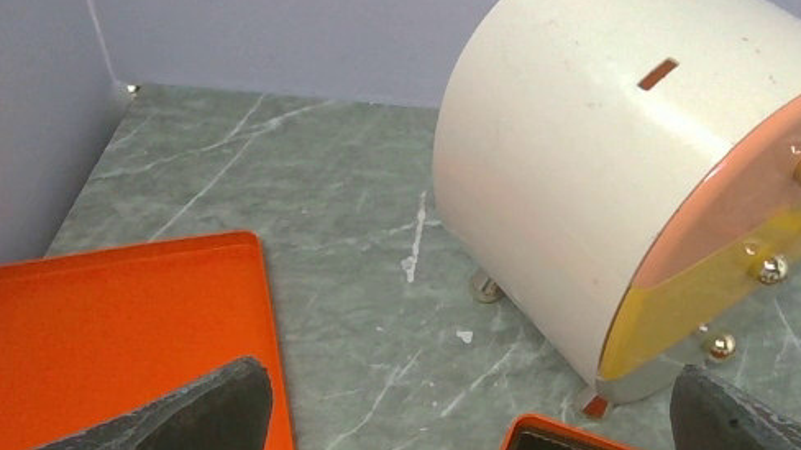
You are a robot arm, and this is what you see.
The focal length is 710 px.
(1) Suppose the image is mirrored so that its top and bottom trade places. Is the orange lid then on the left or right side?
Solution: left
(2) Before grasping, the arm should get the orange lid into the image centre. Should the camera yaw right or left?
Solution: left
